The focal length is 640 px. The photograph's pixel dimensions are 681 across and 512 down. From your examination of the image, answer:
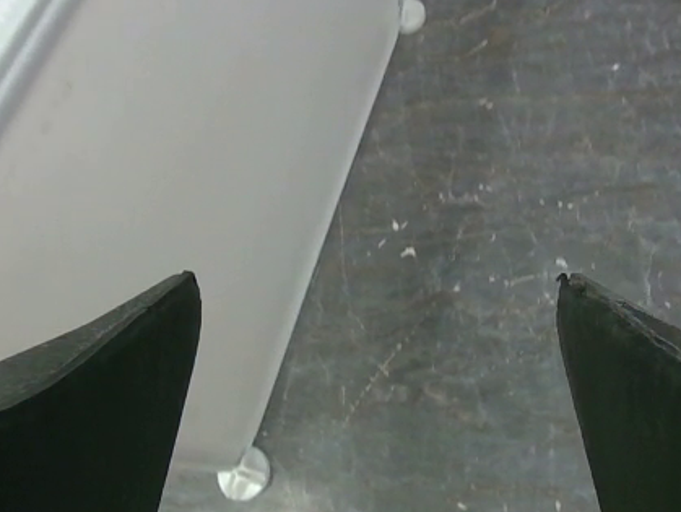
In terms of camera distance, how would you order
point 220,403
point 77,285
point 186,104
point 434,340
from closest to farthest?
point 77,285, point 186,104, point 220,403, point 434,340

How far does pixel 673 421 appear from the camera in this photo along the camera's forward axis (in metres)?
0.09

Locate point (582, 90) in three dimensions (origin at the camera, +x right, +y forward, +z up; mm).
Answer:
(195, 493, 134)

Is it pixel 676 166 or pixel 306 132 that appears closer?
pixel 306 132

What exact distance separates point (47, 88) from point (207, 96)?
0.10m

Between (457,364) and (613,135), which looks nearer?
(457,364)

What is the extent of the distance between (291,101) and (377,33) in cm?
15.6

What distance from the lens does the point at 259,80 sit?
346 mm

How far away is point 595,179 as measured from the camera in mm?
464

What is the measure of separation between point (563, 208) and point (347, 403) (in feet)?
0.70

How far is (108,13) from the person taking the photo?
234mm

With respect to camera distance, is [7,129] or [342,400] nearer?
[7,129]

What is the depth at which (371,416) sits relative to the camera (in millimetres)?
442

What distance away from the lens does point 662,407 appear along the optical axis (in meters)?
0.09

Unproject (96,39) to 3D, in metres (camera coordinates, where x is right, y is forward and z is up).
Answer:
(-0.089, 0.232, 0.079)

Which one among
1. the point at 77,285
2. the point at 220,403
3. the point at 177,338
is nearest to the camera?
the point at 177,338

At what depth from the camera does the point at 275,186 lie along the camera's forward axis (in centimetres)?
39.6

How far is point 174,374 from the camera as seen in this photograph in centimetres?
13.5

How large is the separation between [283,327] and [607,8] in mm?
378

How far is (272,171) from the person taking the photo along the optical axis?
38.6cm

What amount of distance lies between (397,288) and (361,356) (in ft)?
0.18

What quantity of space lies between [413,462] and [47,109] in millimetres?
314

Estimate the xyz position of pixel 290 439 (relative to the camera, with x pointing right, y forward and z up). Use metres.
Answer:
(-0.034, 0.450, -0.127)
